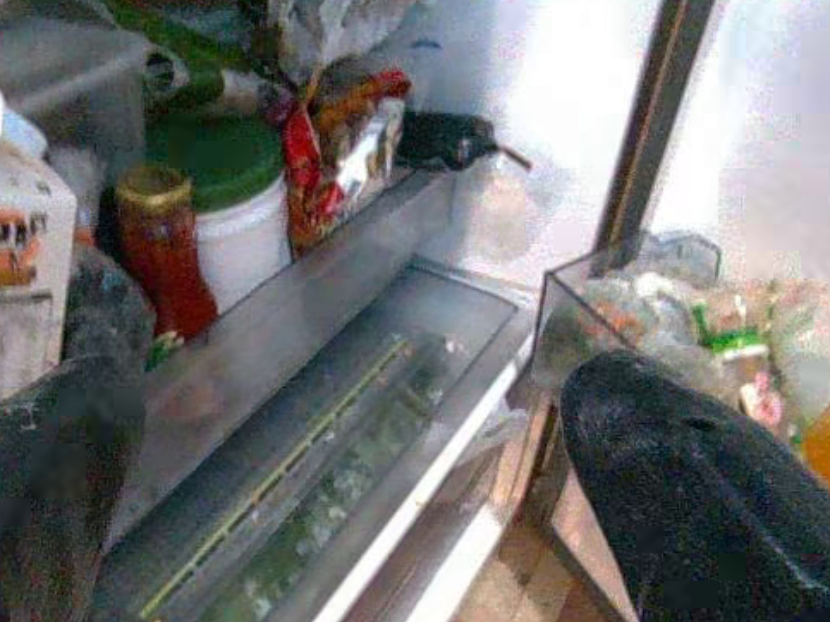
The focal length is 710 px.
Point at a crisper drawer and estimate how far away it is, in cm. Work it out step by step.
Position in the image: (224, 593)
Endpoints: (191, 474), (357, 599)
Size in pixels = √((357 - 191)² + (599 - 474)²) = 208 px
Real size ≈ 13.1 cm
Distance from the camera = focal length · real size / size in pixels = 710 · 13.1 / 208 = 44.7 cm
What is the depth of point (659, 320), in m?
0.402
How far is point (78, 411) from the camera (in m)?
0.078
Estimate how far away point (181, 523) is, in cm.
43.4
